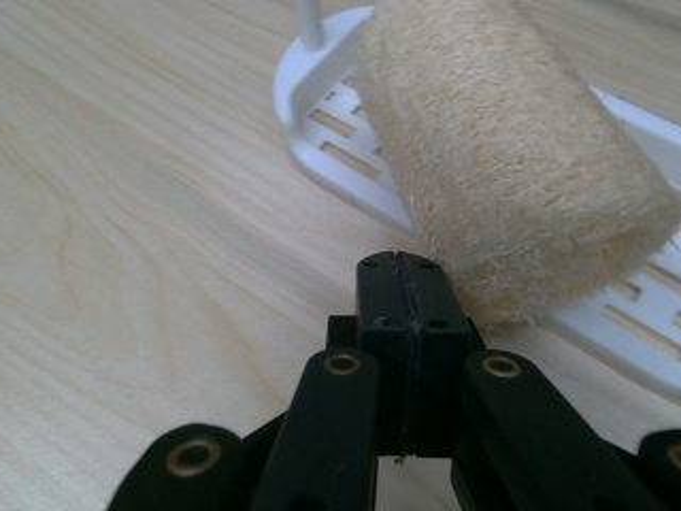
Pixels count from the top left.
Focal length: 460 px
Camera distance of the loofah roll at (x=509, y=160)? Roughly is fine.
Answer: 9cm
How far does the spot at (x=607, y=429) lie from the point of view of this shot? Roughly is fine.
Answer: 11cm
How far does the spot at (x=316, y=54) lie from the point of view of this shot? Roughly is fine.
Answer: 15cm
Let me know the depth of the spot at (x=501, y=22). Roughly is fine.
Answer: 10cm
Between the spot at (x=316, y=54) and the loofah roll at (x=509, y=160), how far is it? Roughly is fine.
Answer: 8cm
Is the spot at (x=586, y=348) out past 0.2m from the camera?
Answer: no
